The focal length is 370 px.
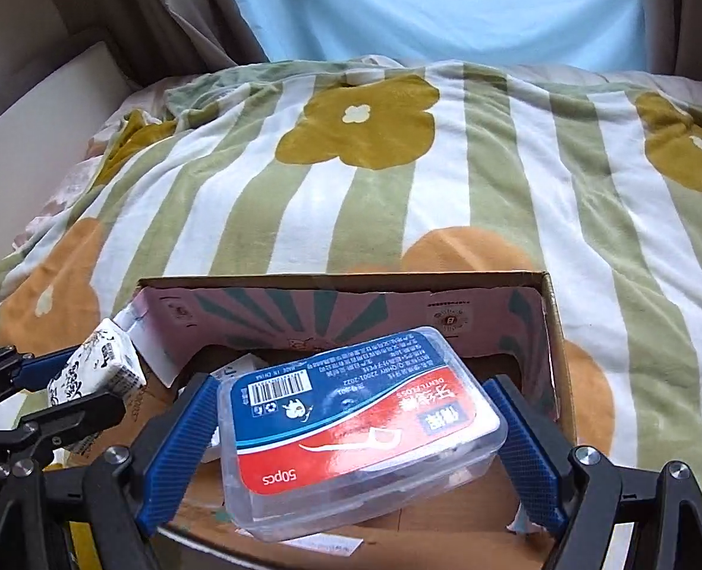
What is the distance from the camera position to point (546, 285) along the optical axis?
186 mm

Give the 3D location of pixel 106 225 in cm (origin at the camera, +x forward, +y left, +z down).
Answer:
(43.8, 35.3, -8.5)

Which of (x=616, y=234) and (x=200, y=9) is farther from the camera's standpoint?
(x=200, y=9)

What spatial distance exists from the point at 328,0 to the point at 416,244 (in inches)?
32.53

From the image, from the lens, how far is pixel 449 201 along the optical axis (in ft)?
1.220

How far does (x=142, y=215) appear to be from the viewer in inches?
17.51

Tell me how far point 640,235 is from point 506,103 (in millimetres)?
298

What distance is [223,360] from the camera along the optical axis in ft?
1.054

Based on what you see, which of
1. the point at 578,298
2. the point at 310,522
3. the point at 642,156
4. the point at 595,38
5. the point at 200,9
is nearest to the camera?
the point at 310,522

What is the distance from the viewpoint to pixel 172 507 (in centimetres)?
6.9

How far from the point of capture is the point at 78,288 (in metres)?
0.401

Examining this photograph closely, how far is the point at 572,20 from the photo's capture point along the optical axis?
583mm

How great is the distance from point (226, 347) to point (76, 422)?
214 mm

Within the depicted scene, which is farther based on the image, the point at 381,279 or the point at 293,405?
the point at 381,279

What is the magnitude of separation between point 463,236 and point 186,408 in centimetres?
29.9

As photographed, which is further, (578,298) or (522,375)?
(578,298)

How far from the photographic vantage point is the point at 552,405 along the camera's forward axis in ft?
0.516

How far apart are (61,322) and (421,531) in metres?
0.500

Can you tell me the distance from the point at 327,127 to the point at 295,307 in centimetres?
37.1

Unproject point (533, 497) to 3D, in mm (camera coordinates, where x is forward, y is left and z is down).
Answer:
(69, -44, 51)

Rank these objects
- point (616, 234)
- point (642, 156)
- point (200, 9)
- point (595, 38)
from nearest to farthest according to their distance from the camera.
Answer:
point (616, 234), point (642, 156), point (595, 38), point (200, 9)

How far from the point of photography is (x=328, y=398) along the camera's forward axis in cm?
10.0

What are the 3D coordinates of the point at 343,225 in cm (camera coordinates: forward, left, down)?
(37.6, 0.7, -6.1)
